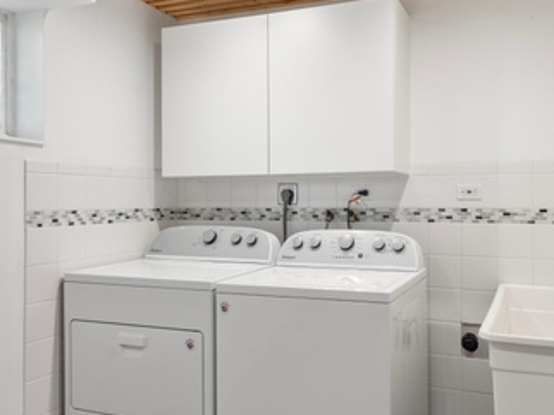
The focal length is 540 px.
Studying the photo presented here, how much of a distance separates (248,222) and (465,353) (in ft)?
4.43

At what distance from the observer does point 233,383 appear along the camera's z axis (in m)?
2.14

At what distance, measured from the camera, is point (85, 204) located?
268 cm

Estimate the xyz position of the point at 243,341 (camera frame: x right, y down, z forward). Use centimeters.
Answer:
(-12, 52, 212)

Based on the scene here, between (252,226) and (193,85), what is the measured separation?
2.75 feet

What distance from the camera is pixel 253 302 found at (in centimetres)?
210

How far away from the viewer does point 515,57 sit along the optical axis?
2.50m

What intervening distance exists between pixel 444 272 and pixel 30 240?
1.91 m

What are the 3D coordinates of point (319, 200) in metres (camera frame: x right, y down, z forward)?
(0.23, -0.04, 2.92)

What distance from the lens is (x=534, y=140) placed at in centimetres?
247

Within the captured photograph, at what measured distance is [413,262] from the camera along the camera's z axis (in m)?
2.43

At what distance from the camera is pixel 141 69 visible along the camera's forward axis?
121 inches

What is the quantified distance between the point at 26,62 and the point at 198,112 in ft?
2.65

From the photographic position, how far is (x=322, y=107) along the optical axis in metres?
2.56

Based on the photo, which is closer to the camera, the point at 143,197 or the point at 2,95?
the point at 2,95

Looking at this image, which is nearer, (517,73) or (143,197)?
(517,73)

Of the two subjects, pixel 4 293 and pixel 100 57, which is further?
pixel 100 57

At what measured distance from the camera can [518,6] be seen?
97.5 inches

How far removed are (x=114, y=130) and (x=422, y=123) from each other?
1.58 metres

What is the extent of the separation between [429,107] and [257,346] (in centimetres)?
146

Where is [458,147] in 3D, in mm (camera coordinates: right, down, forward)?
(906, -300, 2625)
